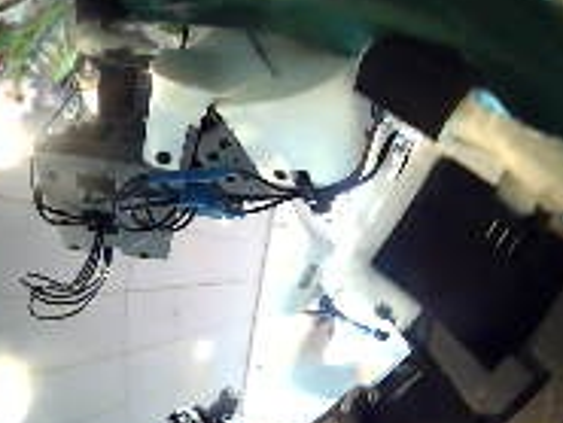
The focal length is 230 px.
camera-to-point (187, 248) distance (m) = 1.97
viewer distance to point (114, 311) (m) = 1.35
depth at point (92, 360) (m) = 1.16
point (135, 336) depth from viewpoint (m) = 1.50
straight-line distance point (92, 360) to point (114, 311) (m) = 0.43
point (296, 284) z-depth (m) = 0.35
